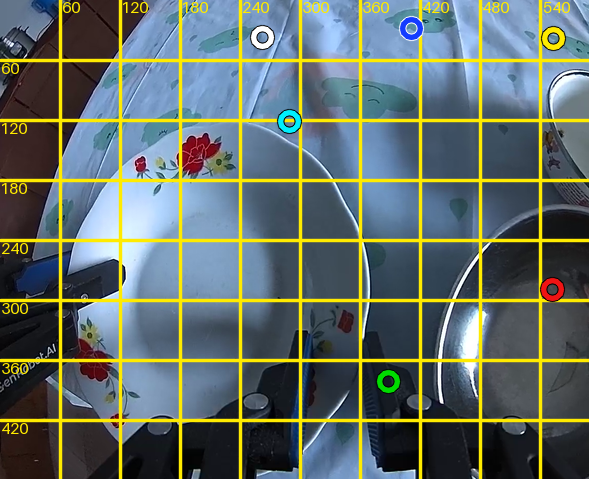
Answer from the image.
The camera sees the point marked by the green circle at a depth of 8.4 centimetres.
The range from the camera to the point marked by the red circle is 11.7 centimetres.
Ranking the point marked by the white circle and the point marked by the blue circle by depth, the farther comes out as the point marked by the white circle.
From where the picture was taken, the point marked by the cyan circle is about 22.9 centimetres away.
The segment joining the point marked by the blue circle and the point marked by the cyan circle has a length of 14.8 centimetres.
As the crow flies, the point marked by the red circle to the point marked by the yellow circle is 26.2 centimetres.
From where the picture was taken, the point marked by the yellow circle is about 18.1 centimetres away.
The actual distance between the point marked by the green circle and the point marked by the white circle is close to 32.2 centimetres.
